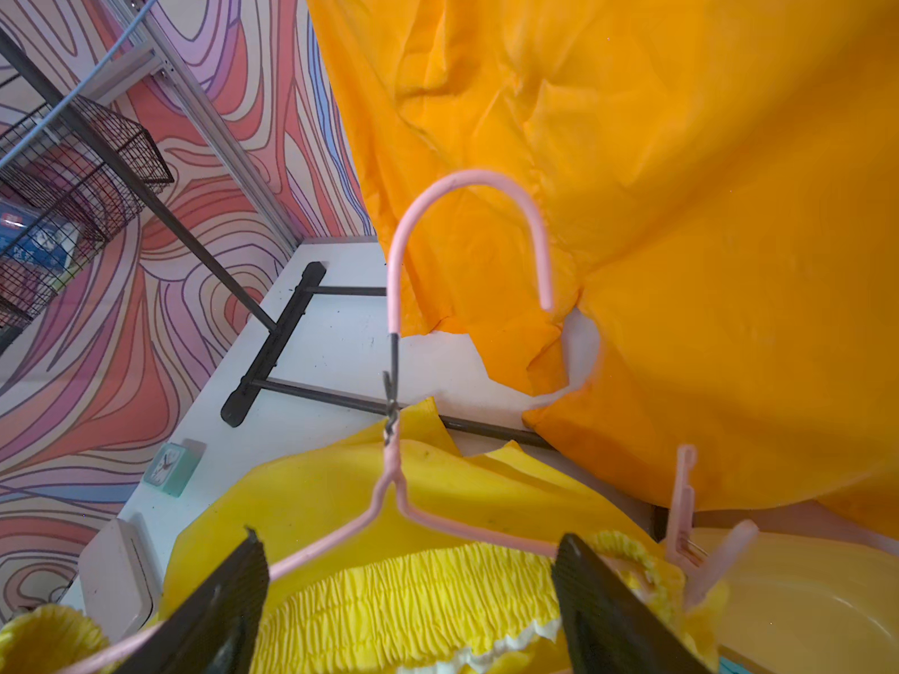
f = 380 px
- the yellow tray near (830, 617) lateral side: right
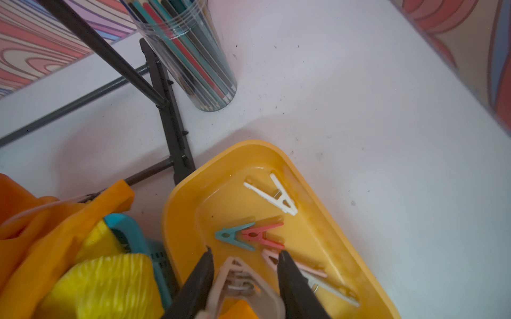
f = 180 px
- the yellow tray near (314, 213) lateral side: right
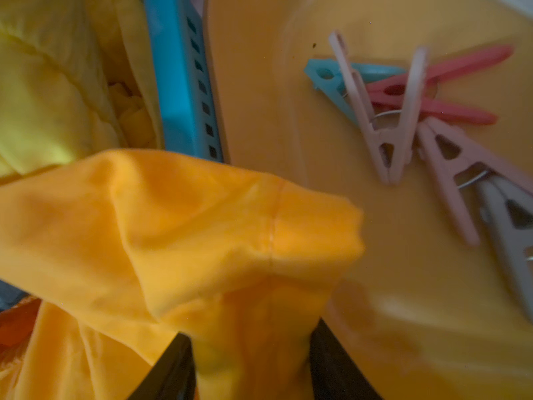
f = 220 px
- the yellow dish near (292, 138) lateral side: right
